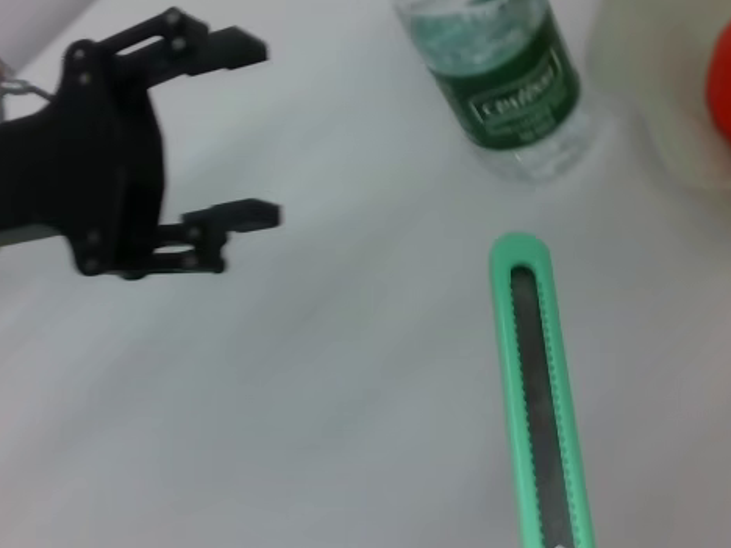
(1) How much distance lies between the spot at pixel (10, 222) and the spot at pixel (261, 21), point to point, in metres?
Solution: Roughly 0.336 metres in a straight line.
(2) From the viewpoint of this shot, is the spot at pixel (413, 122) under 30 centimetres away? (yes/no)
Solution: no
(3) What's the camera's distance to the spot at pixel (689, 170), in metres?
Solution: Estimated at 0.371 metres.
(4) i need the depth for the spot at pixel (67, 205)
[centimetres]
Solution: The depth is 33.8 centimetres.
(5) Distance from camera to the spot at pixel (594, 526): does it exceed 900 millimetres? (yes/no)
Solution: no
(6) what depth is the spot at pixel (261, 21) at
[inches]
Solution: Roughly 25.3 inches from the viewpoint.
